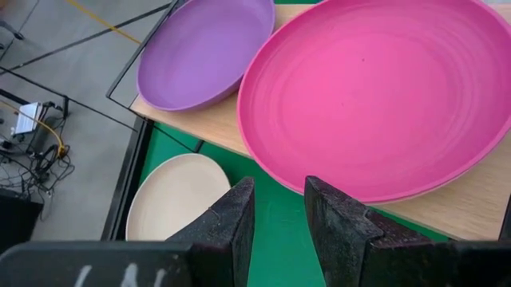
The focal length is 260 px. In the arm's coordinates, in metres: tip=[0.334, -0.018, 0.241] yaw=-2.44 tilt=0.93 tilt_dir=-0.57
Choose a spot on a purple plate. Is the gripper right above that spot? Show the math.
Purple plate: at (204, 44)
Where the gripper would land: (322, 234)
Gap right in the picture ~ -0.124 m
Gap up in the picture ~ 0.257 m
Picture right, in the arm's axes = (cos(yaw), sin(yaw)) = (cos(-2.44), sin(-2.44)) = (-0.764, -0.645)
Picture up, in the arm's axes = (-sin(yaw), cos(yaw)) = (0.645, -0.764)
Move = gap right * picture right + gap up * picture up = -0.124 * (-0.764, -0.645) + 0.257 * (0.645, -0.764) = (0.261, -0.116) m
Goal = tip + move = (0.334, -0.018) + (0.261, -0.116) = (0.595, -0.134) m
Length of the move = sqrt(0.261**2 + (-0.116)**2) = 0.286 m
Lined up (within 0.02 m)? 0.286 >= 0.02, so no
